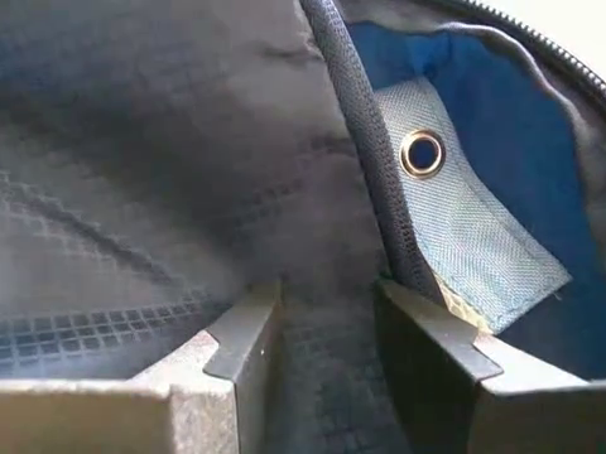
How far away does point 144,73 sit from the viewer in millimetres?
102

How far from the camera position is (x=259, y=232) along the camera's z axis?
0.358 ft

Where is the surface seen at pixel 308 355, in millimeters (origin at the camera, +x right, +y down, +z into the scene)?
(1, 33, 105)

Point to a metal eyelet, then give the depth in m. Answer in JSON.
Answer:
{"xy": [423, 153], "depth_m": 0.132}

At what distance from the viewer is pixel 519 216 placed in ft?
0.41

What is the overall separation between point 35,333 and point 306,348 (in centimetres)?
6.6

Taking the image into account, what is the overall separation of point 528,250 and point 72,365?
12.7 centimetres

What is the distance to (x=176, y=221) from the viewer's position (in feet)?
0.36

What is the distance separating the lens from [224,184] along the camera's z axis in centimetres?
10.8

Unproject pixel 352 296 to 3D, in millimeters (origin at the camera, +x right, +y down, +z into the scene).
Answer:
(13, 19, 109)

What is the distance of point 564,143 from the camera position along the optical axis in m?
0.12

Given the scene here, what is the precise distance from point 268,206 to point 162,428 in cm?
7.7

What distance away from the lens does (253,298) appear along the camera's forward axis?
0.294 ft

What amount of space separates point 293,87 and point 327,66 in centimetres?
1.0

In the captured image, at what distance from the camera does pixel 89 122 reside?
0.11 m
